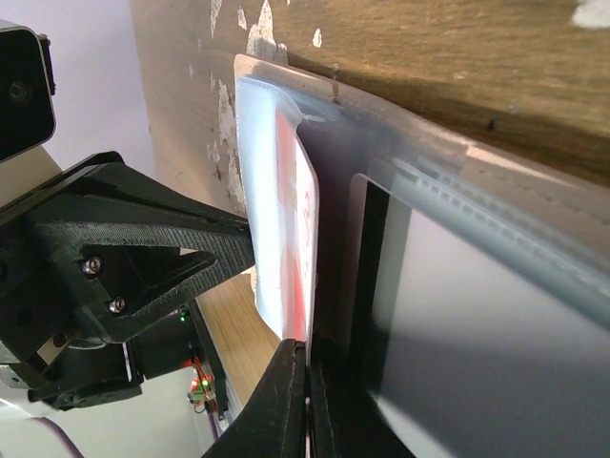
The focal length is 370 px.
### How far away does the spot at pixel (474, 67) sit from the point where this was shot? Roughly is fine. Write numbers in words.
Six centimetres

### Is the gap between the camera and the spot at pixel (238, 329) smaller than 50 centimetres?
Yes

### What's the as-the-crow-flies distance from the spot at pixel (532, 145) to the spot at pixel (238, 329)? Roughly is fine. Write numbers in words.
Twenty-two centimetres

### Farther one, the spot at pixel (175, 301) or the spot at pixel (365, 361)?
The spot at pixel (175, 301)

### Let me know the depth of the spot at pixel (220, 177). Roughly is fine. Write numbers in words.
Twenty-one centimetres

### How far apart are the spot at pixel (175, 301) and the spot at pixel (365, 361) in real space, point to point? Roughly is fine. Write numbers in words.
Nine centimetres

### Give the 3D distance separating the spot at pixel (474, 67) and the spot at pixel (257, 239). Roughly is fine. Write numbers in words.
Nine centimetres

